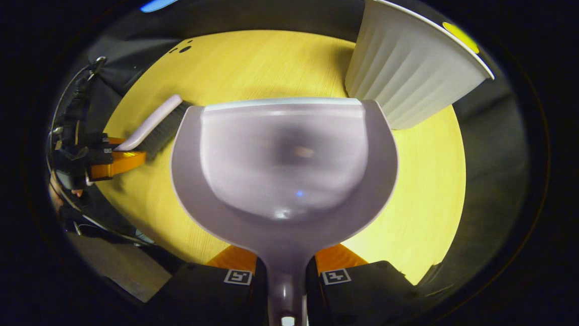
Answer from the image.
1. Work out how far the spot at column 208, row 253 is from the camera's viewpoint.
Approx. 20.9 cm
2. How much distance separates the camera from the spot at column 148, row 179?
Approx. 24.8 cm
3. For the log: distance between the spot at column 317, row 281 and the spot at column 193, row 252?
Approx. 25.7 cm
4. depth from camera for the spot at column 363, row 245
Approx. 21.1 cm
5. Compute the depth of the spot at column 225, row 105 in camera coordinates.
Approx. 15.7 cm
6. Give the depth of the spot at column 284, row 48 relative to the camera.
Approx. 33.9 cm
